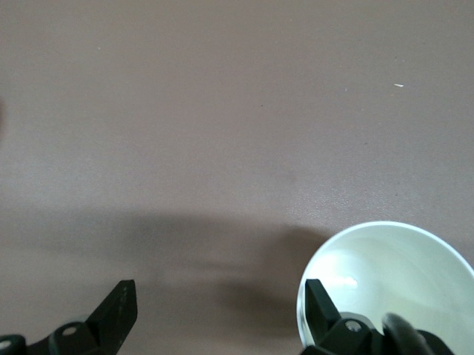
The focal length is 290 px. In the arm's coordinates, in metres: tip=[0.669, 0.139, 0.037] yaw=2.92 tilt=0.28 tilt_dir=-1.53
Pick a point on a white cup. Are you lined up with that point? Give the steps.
White cup: pixel (378, 268)
Going straight down, the gripper lands at: (227, 271)
Gap right in the picture ≈ 0.099 m
Gap up in the picture ≈ 0.004 m
Picture right, in the arm's axes = (cos(yaw), sin(yaw)) = (cos(2.92), sin(2.92)) = (-0.976, 0.220)
Picture up, in the arm's axes = (-sin(yaw), cos(yaw)) = (-0.220, -0.976)
Move = gap right × picture right + gap up × picture up = 0.099 × (-0.976, 0.220) + 0.004 × (-0.220, -0.976) = (-0.098, 0.018) m
Target = tip + move = (0.669, 0.139) + (-0.098, 0.018) = (0.571, 0.157) m
Length of the move = √((-0.098)² + 0.018²) = 0.100 m
Lined up (within 0.02 m)? 0.100 ≥ 0.02, so no
